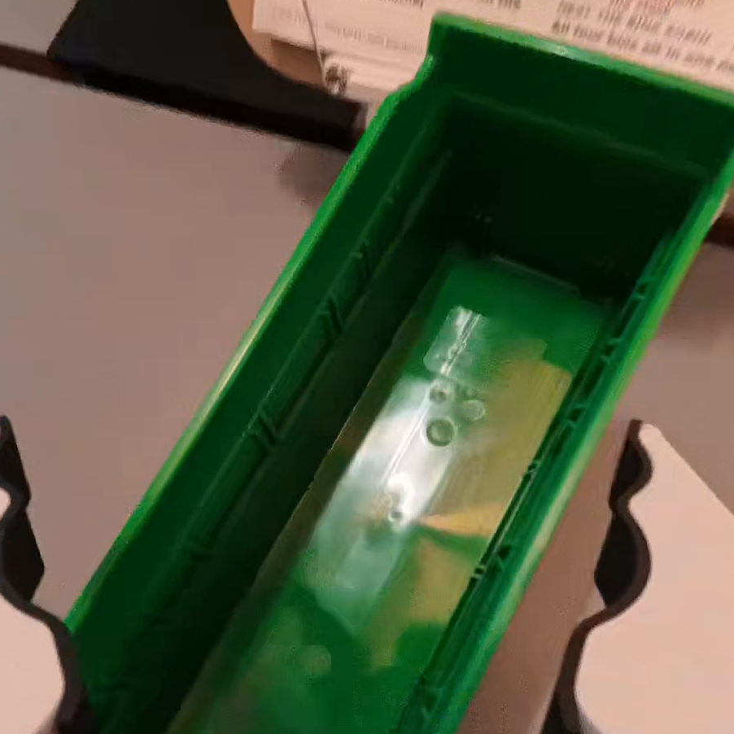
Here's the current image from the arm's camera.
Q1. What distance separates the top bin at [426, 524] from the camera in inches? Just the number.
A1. 10.9

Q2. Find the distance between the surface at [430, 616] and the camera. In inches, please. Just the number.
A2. 10.3

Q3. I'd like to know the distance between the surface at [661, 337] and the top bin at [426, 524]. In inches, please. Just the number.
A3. 7.7

